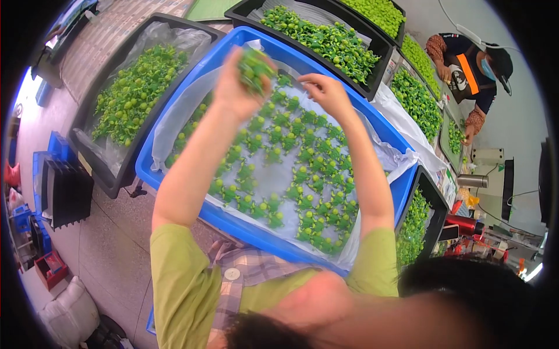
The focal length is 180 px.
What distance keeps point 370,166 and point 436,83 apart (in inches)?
30.82

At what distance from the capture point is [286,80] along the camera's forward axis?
0.387 meters

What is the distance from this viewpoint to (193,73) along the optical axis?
0.278m

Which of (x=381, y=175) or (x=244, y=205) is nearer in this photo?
(x=381, y=175)

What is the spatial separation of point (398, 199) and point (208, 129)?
49.5 centimetres

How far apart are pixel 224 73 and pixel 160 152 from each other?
21.1 centimetres

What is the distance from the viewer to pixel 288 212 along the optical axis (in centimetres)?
41.8

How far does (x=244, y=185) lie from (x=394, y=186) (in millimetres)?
403

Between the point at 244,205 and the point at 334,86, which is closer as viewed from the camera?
the point at 334,86

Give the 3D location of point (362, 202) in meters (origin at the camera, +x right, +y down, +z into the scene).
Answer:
(0.165, 0.038, 0.325)

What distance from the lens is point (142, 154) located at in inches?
10.51

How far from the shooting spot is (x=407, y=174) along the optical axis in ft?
1.370

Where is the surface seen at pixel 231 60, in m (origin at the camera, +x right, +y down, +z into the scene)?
(-0.068, -0.176, 0.208)

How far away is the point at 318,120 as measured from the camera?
0.408 m

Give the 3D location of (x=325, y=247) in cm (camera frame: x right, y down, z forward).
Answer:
(11.8, 16.6, 42.7)

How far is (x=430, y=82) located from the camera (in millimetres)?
486

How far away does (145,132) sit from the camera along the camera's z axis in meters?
0.266

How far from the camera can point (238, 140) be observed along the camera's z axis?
379 mm

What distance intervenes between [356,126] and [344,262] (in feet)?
1.086

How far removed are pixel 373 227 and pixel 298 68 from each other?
38.4 cm

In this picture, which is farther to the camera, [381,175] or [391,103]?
[391,103]
